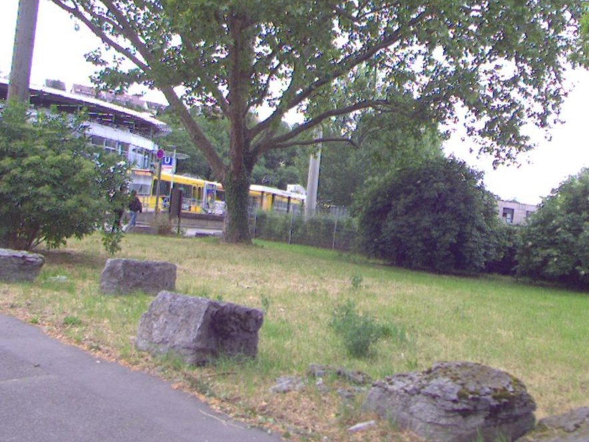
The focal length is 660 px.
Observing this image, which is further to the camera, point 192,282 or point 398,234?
point 398,234

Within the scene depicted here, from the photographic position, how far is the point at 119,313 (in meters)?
7.70

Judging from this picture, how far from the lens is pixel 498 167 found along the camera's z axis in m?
23.0

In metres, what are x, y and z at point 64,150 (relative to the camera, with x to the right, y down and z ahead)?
(-3.98, -1.19, 12.19)

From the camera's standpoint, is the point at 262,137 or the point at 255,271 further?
the point at 262,137

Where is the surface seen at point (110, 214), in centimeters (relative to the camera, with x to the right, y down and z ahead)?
(-332, -11, 1260)

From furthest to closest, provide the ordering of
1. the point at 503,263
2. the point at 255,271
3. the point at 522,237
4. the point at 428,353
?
the point at 503,263, the point at 522,237, the point at 255,271, the point at 428,353

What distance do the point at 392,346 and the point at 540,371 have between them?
172 cm

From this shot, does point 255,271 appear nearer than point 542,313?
No

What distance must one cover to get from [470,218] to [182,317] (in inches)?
696

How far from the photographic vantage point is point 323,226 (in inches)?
1237

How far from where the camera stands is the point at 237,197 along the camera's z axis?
21.8 meters

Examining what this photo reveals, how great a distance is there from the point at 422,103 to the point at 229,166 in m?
6.46

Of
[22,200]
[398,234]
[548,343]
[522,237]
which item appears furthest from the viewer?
[398,234]

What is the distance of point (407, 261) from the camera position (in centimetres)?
2405

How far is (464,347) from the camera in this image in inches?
311

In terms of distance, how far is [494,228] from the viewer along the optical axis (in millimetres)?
22746

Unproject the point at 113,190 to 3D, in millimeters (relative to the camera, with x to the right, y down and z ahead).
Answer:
(-3364, -554, 12968)

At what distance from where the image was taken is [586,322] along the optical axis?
11165mm

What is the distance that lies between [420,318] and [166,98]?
15153mm

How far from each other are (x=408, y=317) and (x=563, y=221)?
13.1 metres

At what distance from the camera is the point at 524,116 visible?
71.5 feet

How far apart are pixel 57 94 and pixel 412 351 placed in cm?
8093
